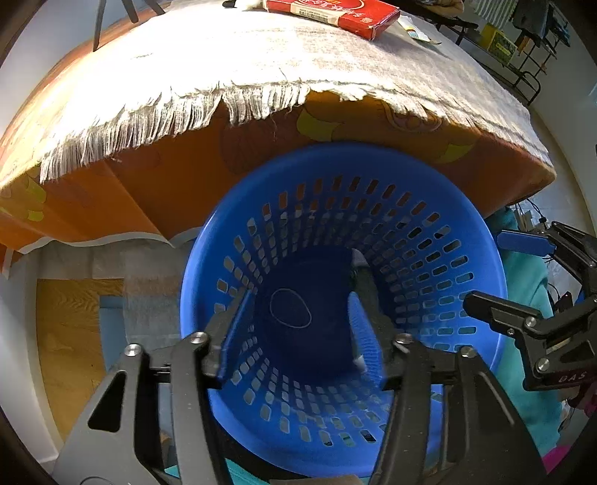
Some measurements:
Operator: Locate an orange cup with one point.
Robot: I can't find the orange cup in this picture.
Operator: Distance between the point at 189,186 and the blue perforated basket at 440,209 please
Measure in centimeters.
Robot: Roughly 21.6 cm.
